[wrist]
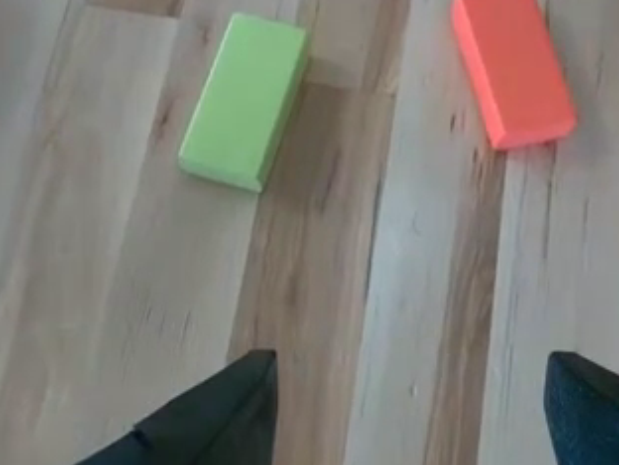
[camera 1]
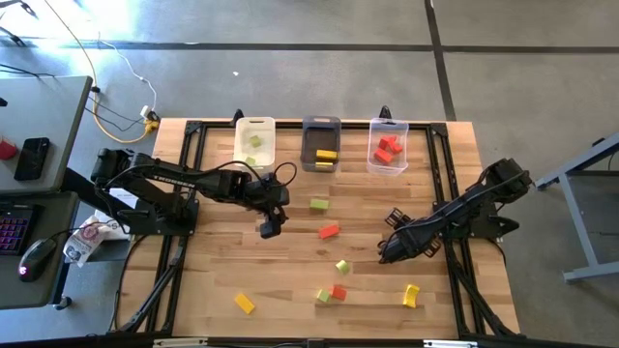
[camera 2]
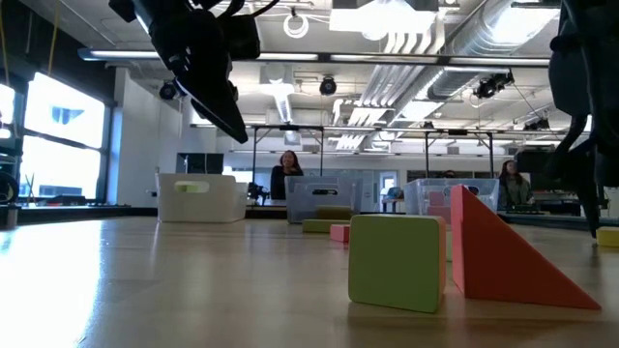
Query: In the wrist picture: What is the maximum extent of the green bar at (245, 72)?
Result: 6 cm
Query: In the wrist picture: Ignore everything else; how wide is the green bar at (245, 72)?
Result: 3 cm
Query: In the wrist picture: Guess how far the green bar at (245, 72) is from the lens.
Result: 23 cm
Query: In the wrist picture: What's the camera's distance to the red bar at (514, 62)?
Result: 23 cm
